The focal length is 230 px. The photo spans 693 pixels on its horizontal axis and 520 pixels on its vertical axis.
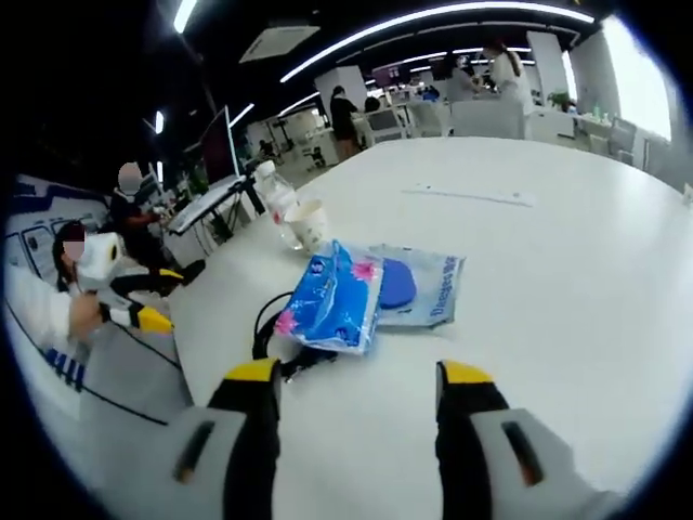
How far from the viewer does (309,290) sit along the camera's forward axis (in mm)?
275

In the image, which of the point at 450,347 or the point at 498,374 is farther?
the point at 450,347

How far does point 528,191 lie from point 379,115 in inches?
108.21

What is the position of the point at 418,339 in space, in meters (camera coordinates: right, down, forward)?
(0.063, 0.078, 0.218)

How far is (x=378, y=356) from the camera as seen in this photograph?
217 mm

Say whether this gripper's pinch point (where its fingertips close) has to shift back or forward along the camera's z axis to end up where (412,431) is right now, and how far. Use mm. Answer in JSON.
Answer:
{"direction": "forward", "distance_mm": 20}

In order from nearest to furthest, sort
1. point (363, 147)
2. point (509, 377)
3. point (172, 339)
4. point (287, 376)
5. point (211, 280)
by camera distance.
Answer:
point (509, 377) → point (287, 376) → point (172, 339) → point (211, 280) → point (363, 147)

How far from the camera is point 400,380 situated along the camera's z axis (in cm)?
18.9

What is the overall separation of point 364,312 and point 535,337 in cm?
18.7

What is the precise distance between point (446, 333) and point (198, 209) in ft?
2.191

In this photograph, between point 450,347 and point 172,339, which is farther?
point 172,339

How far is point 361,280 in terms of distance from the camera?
10.97 inches

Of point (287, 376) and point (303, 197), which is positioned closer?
point (287, 376)

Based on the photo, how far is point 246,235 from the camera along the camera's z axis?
60.8cm

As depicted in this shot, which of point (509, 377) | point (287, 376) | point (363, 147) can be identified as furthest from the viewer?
point (363, 147)

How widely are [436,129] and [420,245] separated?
264.1cm

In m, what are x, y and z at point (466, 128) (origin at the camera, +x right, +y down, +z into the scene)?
(0.635, -0.785, 1.033)

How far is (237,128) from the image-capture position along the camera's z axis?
4.210 metres

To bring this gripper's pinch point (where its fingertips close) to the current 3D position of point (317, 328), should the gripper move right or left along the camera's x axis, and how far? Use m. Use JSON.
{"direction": "left", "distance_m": 0.049}

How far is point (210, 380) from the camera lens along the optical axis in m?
0.242

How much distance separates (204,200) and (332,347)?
702 mm

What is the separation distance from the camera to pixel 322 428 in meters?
0.170

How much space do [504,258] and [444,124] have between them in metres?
2.545

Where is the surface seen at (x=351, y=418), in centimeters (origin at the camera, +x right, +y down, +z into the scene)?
(-0.5, 14.1, 17.2)

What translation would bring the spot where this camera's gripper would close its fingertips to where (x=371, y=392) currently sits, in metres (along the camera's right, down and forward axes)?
(0.003, 0.065, 0.060)

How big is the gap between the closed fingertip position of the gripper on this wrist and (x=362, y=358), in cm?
10.3

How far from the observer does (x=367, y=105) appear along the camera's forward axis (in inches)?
94.56
